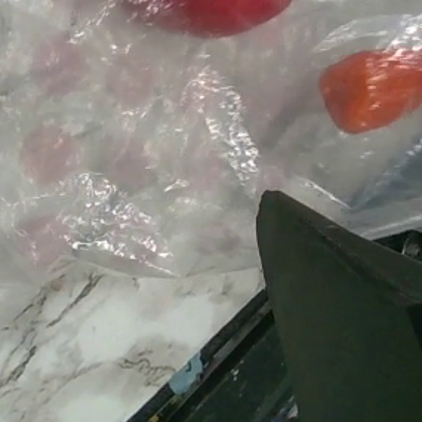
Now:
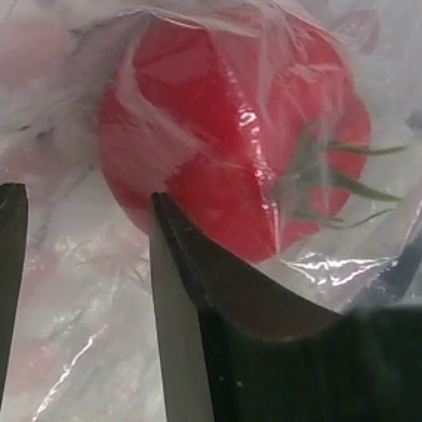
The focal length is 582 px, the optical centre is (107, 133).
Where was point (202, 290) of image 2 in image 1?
on the gripper
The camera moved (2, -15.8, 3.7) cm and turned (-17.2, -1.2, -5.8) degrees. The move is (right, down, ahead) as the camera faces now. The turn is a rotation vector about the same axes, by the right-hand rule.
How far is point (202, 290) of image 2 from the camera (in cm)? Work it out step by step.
In image 1: it moves with the camera, so can't triangulate
Estimated depth ≈ 8.2 cm
